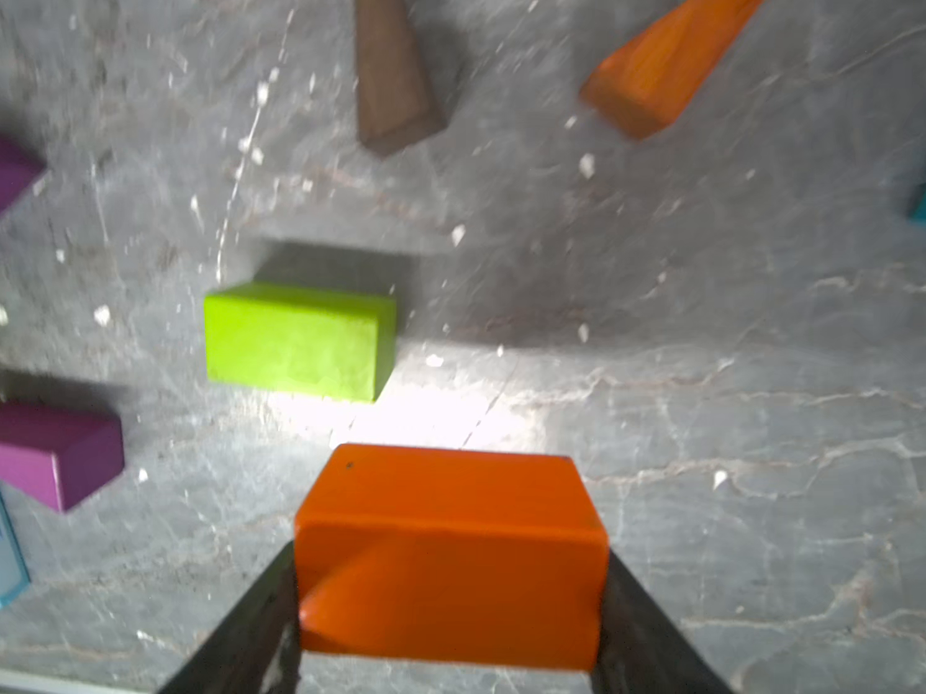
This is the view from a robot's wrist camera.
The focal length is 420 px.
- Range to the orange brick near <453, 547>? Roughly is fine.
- 8 cm.
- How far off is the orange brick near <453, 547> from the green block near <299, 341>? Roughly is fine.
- About 8 cm.
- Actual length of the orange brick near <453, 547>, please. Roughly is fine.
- close to 6 cm
